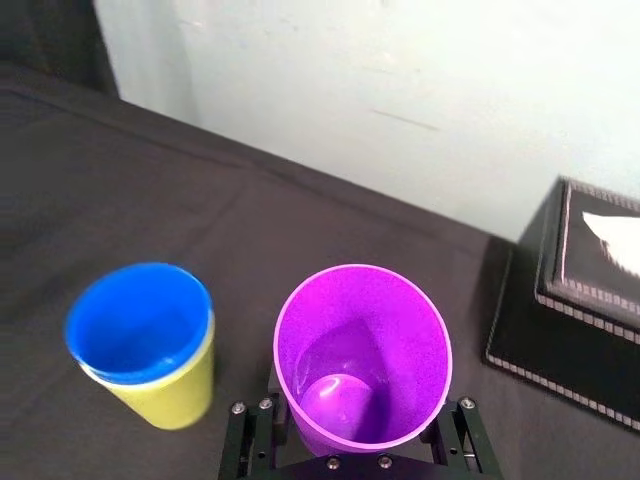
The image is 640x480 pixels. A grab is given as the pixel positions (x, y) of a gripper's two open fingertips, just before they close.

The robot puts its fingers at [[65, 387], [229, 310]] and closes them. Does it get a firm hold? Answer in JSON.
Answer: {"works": true}

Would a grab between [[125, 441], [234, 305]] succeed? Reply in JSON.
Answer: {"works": true}

